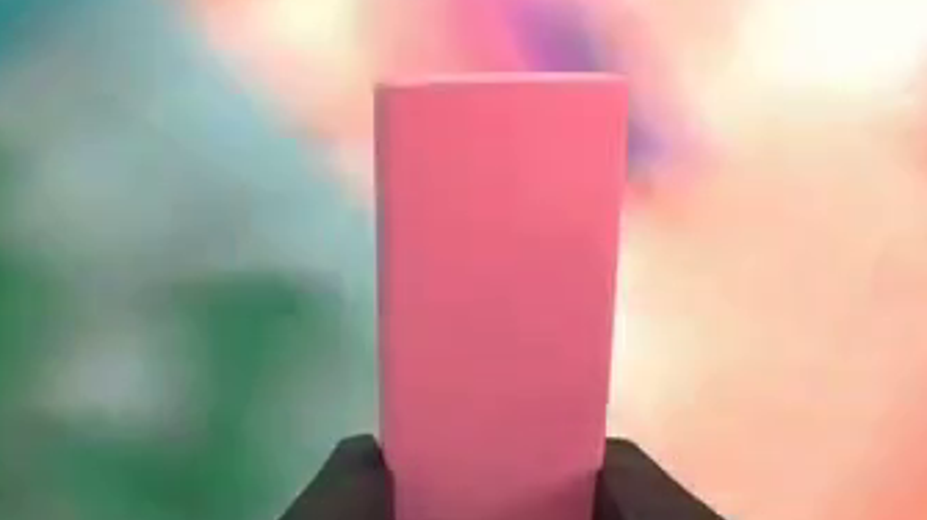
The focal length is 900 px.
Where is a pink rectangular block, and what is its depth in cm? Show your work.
Position in the image: (505, 142)
Edges: (383, 396), (607, 396)
Size in pixels = 607 − 383 = 224 px
Physical size ≈ 2.3 cm
Distance = focal length × physical size ÷ size in pixels = 900 × 2.3 ÷ 224 = 9.2 cm
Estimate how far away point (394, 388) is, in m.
0.091
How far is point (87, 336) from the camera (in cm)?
26.2
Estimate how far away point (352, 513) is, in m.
0.084
